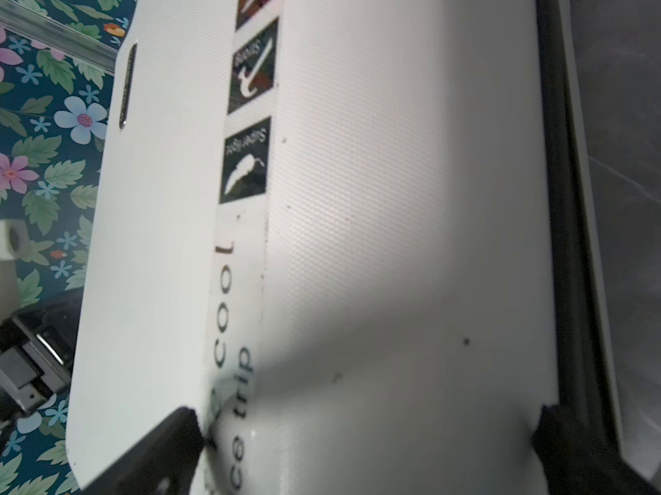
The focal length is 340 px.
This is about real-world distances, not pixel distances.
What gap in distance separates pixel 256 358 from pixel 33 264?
813 millimetres

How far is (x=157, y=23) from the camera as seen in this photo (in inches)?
8.02

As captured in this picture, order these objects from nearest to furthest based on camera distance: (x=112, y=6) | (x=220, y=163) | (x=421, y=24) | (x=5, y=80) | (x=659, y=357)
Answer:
(x=421, y=24) < (x=220, y=163) < (x=659, y=357) < (x=112, y=6) < (x=5, y=80)

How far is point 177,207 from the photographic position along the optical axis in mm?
152

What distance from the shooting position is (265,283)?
96 mm

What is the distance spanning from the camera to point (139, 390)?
167 mm

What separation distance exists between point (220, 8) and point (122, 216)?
0.142 meters

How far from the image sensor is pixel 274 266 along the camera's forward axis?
0.094 metres

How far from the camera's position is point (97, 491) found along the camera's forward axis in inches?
2.89

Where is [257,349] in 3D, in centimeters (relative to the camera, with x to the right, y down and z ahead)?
(-1.9, 2.6, 9.6)

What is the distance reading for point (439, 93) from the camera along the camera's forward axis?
0.255ft

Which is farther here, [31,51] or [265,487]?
[31,51]

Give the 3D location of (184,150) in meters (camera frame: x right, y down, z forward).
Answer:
(-0.060, -0.039, 0.150)

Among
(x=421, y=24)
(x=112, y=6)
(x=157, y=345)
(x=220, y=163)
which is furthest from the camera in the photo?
(x=112, y=6)

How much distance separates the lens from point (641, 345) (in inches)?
7.28

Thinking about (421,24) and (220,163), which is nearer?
(421,24)

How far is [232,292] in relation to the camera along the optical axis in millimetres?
107

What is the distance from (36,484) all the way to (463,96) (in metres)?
0.955

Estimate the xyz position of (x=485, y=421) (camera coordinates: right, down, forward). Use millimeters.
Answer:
(38, 39, 81)

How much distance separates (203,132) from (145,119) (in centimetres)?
8.9

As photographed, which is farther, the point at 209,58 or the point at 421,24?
the point at 209,58

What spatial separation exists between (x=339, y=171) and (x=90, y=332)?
25.0cm
